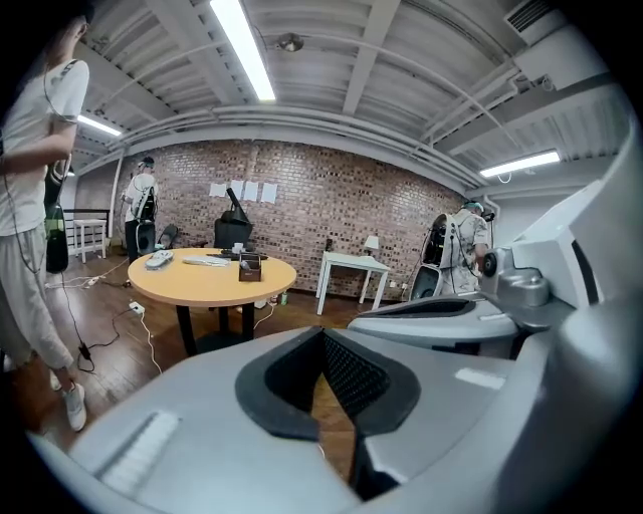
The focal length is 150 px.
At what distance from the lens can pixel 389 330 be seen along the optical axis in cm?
8.2

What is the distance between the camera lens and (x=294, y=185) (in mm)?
2172

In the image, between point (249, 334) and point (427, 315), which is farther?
point (249, 334)

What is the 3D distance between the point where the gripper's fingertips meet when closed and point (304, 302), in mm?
2152

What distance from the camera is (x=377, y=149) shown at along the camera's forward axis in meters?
2.15

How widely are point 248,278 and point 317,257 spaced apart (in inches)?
67.40

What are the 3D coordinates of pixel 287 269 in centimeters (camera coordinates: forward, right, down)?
(101.2, -22.6, 9.8)

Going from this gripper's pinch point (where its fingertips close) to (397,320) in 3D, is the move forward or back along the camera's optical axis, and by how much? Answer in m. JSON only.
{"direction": "back", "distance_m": 0.026}

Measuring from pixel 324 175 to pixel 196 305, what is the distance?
7.559ft

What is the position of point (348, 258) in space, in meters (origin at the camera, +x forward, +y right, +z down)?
(2.020, 0.364, 0.045)

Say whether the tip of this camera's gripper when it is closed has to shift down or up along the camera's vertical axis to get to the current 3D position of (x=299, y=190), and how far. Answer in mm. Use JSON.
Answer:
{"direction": "up", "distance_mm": 1045}

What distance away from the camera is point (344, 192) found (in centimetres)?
223.5

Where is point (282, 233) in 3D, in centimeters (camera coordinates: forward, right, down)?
(227.2, -58.8, -33.5)

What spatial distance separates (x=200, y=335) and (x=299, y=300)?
1.38m

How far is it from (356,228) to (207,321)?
230.2 centimetres

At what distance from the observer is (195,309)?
137.0 cm

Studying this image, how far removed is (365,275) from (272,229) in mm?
1667

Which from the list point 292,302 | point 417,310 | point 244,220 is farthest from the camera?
point 292,302

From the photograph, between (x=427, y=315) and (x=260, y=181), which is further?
(x=260, y=181)

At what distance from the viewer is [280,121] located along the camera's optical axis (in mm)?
1749

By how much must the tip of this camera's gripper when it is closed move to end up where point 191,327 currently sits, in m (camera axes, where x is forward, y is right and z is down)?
(0.636, -0.847, 0.418)

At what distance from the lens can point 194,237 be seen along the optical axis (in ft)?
7.14

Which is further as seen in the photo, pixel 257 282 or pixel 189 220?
pixel 189 220

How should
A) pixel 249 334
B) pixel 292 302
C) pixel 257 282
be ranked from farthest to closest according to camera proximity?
pixel 292 302, pixel 249 334, pixel 257 282

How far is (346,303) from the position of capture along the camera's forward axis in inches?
92.23

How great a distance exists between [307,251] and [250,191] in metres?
1.32

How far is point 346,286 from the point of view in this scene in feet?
8.07
